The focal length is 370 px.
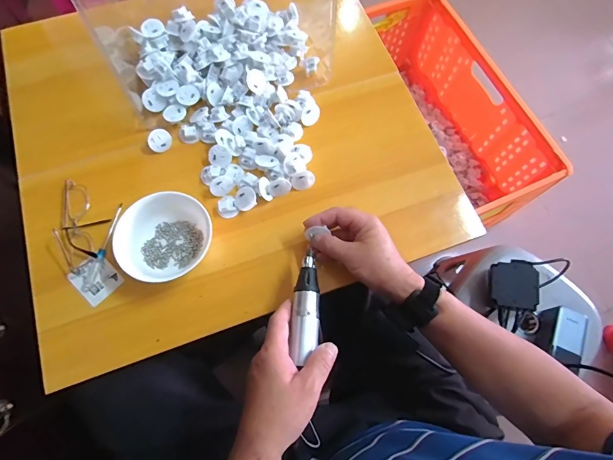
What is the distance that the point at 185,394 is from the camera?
47.2cm

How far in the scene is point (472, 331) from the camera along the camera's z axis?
1.292ft

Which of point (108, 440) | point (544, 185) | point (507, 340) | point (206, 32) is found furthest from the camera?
point (544, 185)

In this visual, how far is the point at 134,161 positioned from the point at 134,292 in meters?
0.191

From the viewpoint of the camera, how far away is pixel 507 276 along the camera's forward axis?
2.104 feet

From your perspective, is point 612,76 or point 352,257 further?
point 612,76

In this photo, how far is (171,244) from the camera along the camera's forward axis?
485mm

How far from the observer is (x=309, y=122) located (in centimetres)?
54.6

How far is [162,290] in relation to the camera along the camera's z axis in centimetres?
47.1

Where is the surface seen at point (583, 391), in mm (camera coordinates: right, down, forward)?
(272, 159, 361)

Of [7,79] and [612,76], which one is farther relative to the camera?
[612,76]

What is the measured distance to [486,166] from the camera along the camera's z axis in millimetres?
1010

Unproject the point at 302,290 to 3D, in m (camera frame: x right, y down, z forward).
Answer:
(-0.005, 0.068, 0.419)

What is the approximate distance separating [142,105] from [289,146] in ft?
0.725

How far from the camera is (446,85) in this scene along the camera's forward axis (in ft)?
3.388

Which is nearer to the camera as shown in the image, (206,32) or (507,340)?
(507,340)

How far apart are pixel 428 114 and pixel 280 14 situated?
0.628 meters

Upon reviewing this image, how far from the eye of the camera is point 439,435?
35.8 cm

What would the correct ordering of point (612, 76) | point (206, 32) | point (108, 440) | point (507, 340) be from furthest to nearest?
point (612, 76), point (206, 32), point (108, 440), point (507, 340)

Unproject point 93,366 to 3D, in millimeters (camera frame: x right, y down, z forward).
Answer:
(-251, 160, 435)

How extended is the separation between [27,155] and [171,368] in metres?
0.361

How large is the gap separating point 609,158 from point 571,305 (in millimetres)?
988

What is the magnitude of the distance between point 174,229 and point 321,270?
0.203 meters
